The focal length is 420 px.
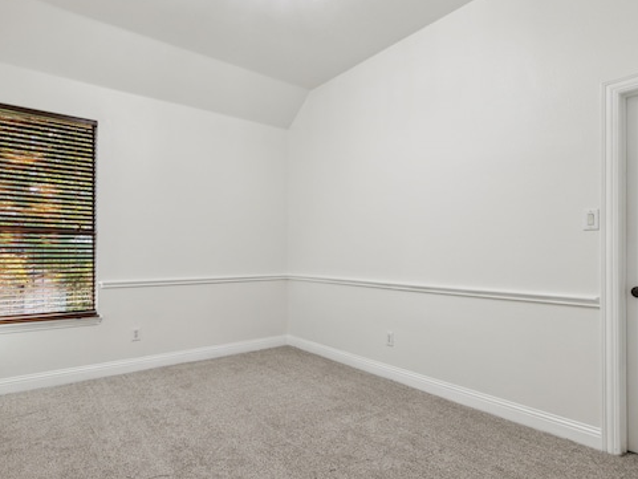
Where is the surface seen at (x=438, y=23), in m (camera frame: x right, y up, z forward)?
(0.90, 1.62, 3.16)

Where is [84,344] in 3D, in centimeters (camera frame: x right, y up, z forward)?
(-198, -89, 356)

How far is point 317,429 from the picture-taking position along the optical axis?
8.40 feet

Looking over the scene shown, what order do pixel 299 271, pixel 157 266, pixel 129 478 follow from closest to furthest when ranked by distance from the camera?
pixel 129 478
pixel 157 266
pixel 299 271

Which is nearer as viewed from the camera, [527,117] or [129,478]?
[129,478]

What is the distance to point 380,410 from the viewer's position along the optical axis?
284cm

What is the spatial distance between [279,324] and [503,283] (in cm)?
269

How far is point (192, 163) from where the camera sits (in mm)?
4166

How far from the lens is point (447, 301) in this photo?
308 centimetres

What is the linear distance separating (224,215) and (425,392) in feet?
8.43

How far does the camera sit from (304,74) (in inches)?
163

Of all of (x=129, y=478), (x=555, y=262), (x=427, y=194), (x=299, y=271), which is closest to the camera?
(x=129, y=478)

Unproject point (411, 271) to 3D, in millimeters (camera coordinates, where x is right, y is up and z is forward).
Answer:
(746, -256, 3365)

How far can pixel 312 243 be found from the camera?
14.7ft

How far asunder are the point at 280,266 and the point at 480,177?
2576 mm

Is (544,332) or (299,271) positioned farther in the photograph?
(299,271)

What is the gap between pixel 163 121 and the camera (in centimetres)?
398

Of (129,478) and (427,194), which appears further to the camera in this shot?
(427,194)

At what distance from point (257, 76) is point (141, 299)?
7.83 ft

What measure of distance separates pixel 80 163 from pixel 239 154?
59.4 inches

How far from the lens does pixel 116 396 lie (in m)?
3.15

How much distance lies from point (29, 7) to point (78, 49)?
40cm

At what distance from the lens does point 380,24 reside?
10.6 ft
